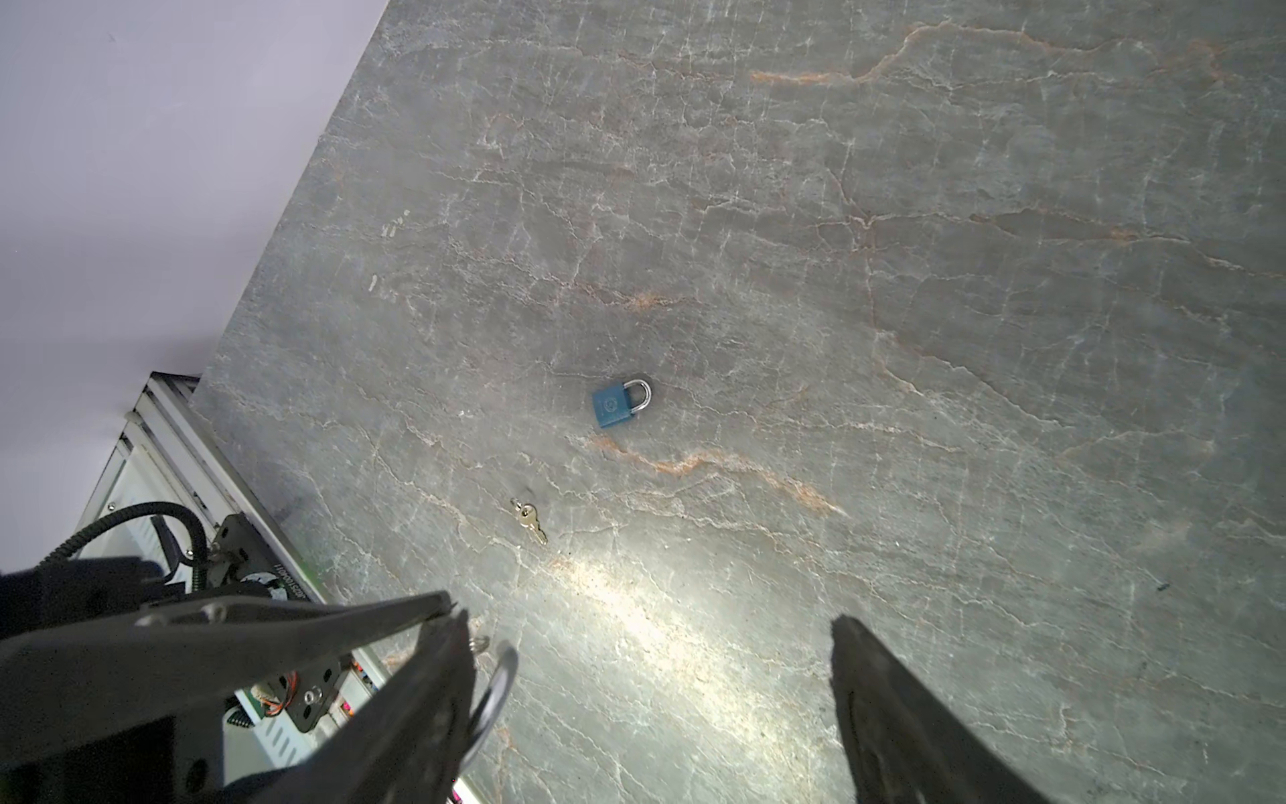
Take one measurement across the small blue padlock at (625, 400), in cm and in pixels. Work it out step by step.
True size ≈ 4.2 cm
Endpoints: (594, 411), (651, 392)
Apparent size = √((651 - 594)² + (411 - 392)²) = 60 px
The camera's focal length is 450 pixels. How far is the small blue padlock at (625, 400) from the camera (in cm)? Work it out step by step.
Depth = focal length · true size / apparent size = 450 · 4.2 / 60 = 31.5 cm
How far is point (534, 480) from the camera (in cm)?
33.9
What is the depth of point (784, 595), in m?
0.273
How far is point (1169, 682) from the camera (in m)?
0.214
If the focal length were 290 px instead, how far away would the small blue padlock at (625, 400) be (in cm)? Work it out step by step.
Depth = focal length · true size / apparent size = 290 · 4.2 / 60 = 20.3 cm
